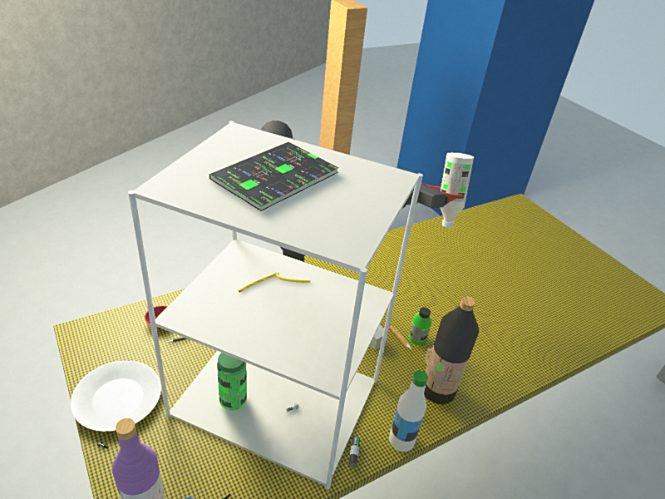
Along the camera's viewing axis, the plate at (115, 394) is 126.4 cm out.
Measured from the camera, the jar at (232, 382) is 118.3 cm away.
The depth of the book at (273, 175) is 92.7 cm.
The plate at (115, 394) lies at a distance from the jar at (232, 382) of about 30.6 cm.
